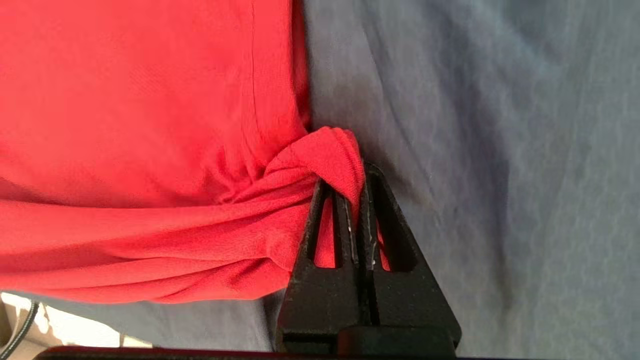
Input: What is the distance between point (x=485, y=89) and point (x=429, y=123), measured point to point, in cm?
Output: Approximately 2.0 cm
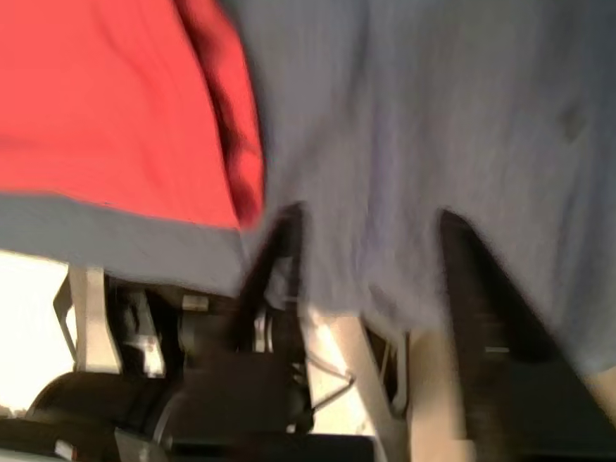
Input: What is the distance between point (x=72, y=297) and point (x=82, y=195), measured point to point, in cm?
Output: Approximately 63.2 cm
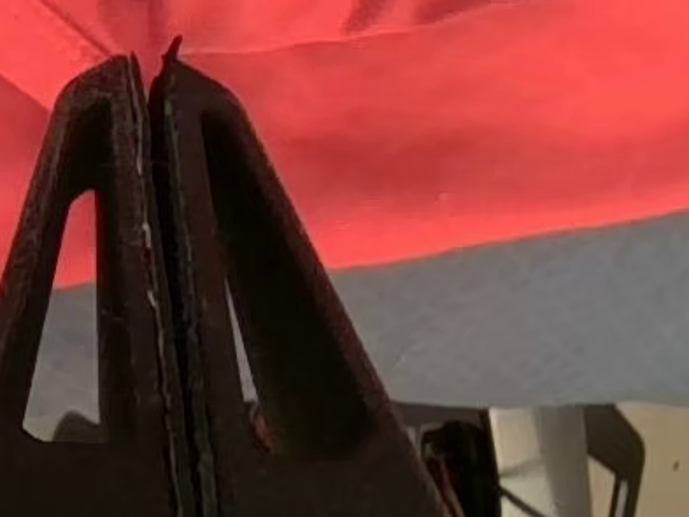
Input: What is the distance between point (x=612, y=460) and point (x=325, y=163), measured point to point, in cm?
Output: Approximately 63.9 cm
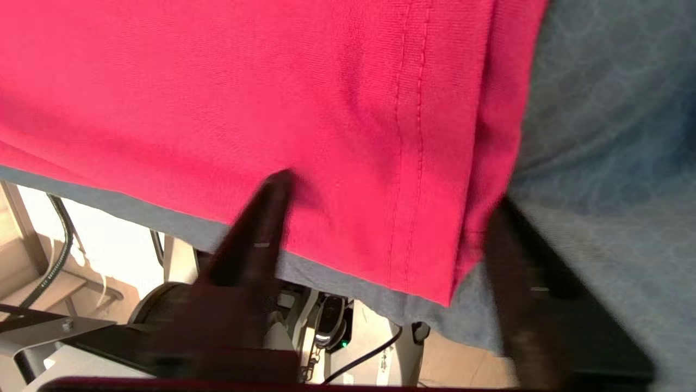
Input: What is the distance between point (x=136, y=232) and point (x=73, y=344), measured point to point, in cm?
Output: Approximately 85.5 cm
